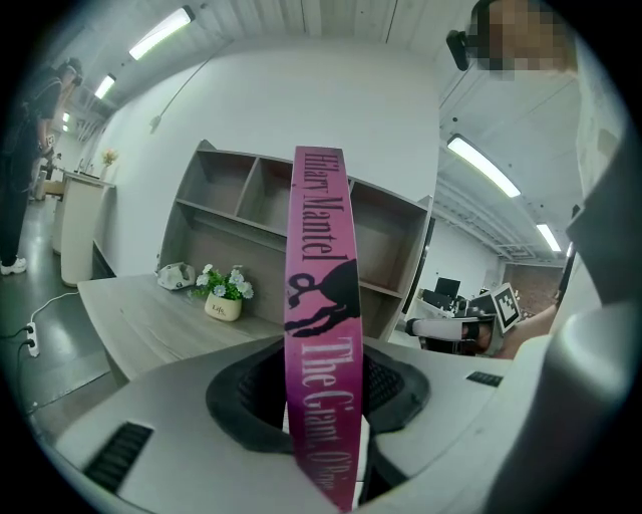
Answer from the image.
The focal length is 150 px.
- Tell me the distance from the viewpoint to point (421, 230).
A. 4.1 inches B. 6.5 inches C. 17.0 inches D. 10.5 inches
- C
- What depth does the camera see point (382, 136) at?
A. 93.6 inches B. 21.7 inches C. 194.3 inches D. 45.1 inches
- B
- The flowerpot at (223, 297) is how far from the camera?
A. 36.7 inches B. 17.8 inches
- B
